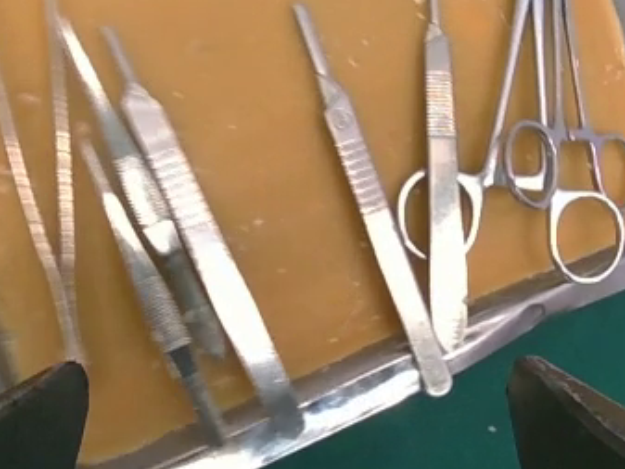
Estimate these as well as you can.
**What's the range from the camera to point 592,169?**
9.7 in

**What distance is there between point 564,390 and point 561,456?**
0.4 in

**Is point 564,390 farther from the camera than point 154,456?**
No

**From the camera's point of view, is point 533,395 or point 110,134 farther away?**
Point 110,134

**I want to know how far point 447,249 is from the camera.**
8.9 in

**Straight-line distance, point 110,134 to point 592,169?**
6.2 in

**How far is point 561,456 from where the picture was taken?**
4.5 in

